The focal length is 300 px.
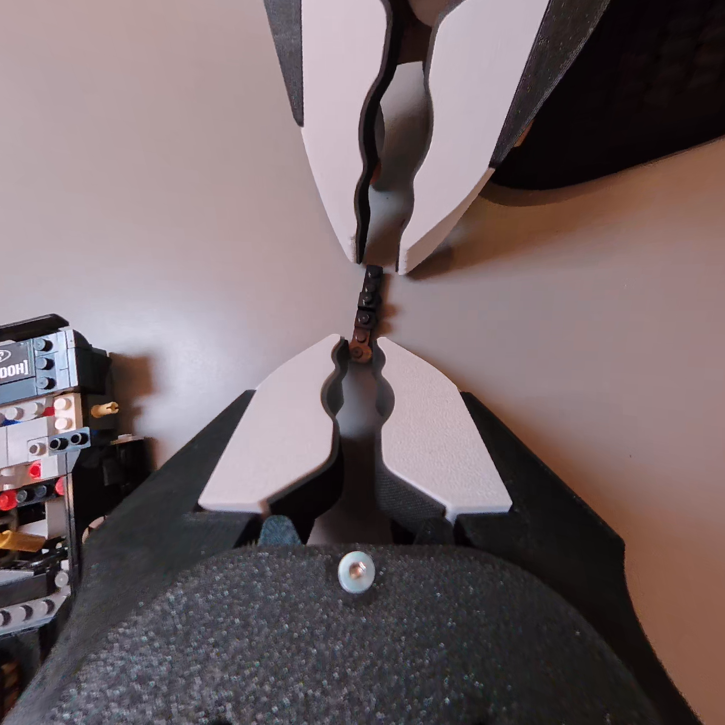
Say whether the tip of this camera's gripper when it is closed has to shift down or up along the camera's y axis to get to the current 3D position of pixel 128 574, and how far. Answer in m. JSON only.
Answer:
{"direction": "down", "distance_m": 0.045}

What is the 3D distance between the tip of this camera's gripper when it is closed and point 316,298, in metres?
0.033

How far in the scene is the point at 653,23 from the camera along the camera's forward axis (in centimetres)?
14.9

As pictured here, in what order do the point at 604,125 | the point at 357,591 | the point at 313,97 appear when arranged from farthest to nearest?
the point at 604,125
the point at 313,97
the point at 357,591

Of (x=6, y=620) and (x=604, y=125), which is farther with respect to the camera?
(x=604, y=125)

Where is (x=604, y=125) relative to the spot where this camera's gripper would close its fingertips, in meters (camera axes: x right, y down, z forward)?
(0.116, -0.103, 0.000)

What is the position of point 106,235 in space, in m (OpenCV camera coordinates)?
(-0.136, -0.067, 0.161)

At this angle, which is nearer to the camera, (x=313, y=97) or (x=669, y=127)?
(x=313, y=97)

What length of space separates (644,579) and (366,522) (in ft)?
0.390

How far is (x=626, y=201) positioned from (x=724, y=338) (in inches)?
3.19

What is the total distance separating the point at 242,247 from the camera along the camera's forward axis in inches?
6.24

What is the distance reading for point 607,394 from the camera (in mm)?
141

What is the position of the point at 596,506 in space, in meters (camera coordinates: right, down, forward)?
(0.103, 0.063, 0.133)

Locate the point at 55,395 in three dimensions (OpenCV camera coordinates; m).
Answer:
(-0.127, 0.014, 0.126)

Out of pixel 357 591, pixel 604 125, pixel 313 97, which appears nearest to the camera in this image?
pixel 357 591

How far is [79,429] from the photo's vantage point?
4.76 inches

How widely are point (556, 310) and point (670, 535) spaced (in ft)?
0.353

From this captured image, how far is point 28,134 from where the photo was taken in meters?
0.173

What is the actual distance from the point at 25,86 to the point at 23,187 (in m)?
0.068

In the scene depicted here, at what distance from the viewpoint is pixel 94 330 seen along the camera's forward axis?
15.3 cm

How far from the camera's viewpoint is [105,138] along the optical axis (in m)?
0.171

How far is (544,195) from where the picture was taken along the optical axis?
0.520ft

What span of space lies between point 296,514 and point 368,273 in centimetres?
11.4

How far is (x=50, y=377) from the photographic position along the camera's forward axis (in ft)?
0.400

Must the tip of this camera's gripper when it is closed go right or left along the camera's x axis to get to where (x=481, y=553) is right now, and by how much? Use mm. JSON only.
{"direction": "right", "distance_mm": 22}

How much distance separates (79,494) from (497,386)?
177 mm
